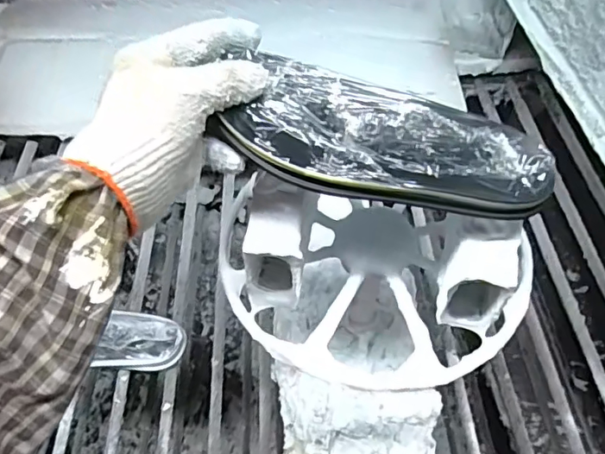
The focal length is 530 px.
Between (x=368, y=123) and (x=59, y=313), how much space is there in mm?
229

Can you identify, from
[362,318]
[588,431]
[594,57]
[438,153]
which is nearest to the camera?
[438,153]

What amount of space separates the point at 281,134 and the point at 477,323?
22.5 centimetres

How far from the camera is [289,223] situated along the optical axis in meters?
0.410

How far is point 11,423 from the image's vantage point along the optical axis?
0.290 metres

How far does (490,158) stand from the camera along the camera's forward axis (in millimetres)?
376

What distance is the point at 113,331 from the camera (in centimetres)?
74.0

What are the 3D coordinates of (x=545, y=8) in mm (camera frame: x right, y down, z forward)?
(420, -379, 923)

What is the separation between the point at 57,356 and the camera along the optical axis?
28.4 cm

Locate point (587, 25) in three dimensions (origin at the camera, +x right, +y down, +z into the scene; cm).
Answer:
(42.7, -30.2, 79.8)

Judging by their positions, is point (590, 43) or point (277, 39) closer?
point (590, 43)

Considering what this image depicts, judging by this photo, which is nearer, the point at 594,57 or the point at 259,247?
the point at 259,247

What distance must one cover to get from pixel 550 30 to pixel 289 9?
56.6 centimetres

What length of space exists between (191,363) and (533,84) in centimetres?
96.3

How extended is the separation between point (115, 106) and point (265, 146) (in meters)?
0.094

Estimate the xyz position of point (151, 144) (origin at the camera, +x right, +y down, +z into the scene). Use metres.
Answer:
(-0.086, -0.047, 0.303)

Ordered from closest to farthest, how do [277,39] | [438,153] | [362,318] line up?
[438,153] < [362,318] < [277,39]

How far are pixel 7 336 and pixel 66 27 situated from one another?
1.135 meters

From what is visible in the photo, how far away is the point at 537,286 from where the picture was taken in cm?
117.3

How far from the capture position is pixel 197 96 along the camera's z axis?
0.321 meters

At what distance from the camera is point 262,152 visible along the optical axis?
13.45 inches

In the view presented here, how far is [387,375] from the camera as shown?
422 mm

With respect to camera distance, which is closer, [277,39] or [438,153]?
[438,153]
